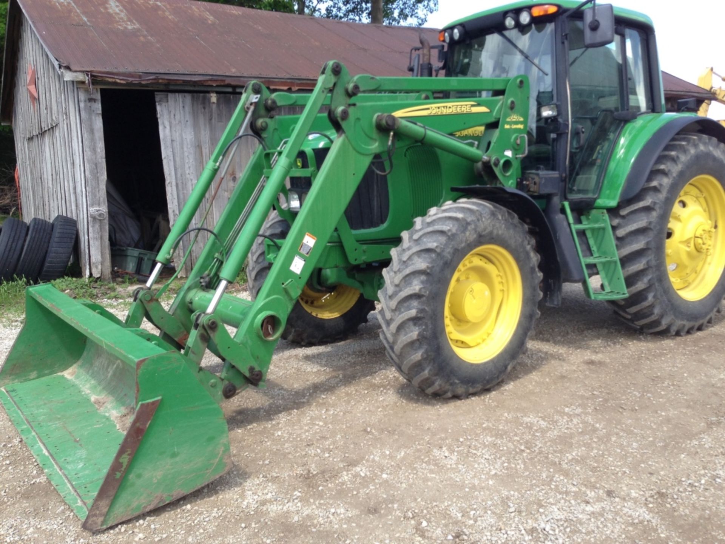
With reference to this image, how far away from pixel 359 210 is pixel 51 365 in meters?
2.29

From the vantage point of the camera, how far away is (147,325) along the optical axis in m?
6.30

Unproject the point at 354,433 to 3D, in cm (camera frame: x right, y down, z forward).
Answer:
(-5, 89, 358)

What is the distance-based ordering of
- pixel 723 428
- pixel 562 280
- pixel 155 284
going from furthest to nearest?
1. pixel 155 284
2. pixel 562 280
3. pixel 723 428

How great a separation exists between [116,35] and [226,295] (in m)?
6.61

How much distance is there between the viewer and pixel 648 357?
184 inches

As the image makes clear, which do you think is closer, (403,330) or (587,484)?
(587,484)

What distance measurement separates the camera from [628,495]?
2902 millimetres

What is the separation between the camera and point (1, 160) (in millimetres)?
18469

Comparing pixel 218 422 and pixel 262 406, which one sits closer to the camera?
pixel 218 422

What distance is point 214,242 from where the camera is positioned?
4254 mm

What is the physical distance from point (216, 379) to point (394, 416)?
3.54ft

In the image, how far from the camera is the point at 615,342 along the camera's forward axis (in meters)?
5.08

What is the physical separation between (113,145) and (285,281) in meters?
11.1

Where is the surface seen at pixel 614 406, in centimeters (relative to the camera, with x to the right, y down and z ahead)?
(149, 79, 386)

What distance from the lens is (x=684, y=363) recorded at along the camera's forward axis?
4.54 metres

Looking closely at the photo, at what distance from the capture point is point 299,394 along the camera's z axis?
13.7 ft

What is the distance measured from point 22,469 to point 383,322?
6.60 feet

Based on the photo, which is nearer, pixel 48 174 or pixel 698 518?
pixel 698 518

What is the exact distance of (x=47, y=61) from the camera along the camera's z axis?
32.4 feet

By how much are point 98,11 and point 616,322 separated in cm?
861

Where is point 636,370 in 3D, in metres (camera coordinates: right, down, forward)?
(1.86, 0.67, 4.44)

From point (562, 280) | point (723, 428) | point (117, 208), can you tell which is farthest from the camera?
point (117, 208)
